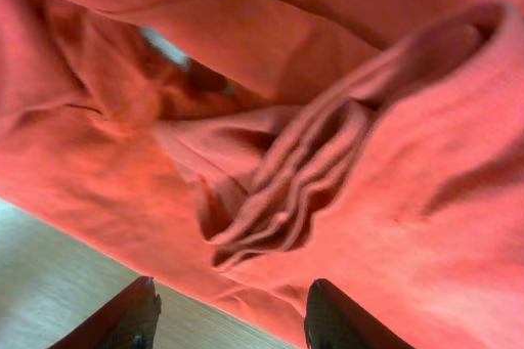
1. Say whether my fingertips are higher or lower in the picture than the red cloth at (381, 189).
lower
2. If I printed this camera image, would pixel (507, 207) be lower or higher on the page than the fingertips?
higher
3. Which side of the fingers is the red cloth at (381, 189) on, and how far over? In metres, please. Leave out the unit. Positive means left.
-0.06
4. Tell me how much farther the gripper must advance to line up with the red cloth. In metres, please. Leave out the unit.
0.04
